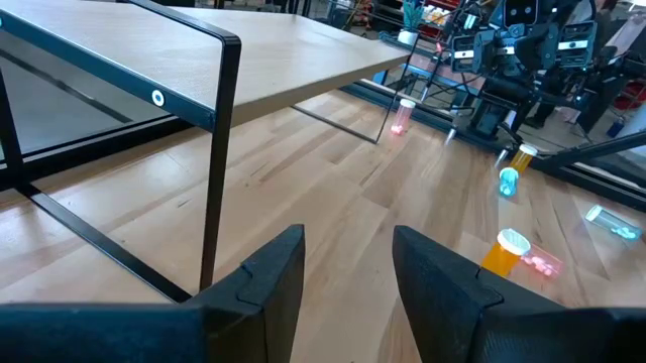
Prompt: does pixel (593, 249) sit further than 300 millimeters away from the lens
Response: Yes.

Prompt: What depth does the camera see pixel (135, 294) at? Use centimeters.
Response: 22.6 centimeters.

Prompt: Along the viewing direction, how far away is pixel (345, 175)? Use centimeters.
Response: 43.0 centimeters.

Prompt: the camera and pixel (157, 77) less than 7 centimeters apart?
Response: No.

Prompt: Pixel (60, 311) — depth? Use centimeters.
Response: 3.4 centimeters.

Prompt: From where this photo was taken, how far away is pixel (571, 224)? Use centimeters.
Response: 48.1 centimeters.

